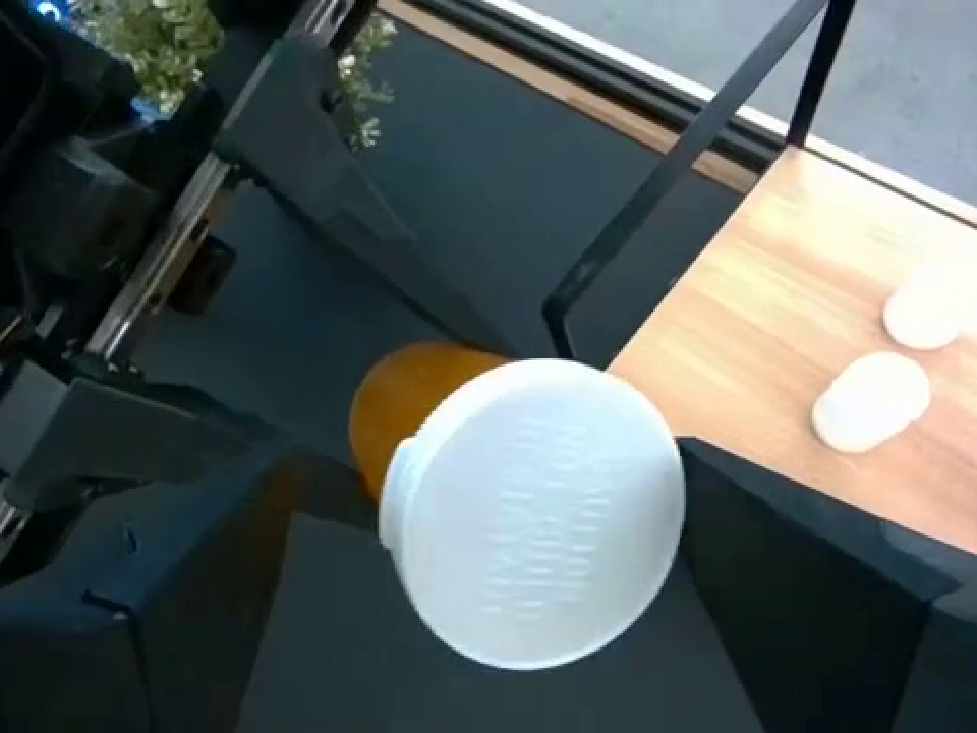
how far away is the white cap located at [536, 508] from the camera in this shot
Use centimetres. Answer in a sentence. The z-distance from the camera to the white cap located at [536, 508] is 9.0 cm.
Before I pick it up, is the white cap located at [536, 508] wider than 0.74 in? yes
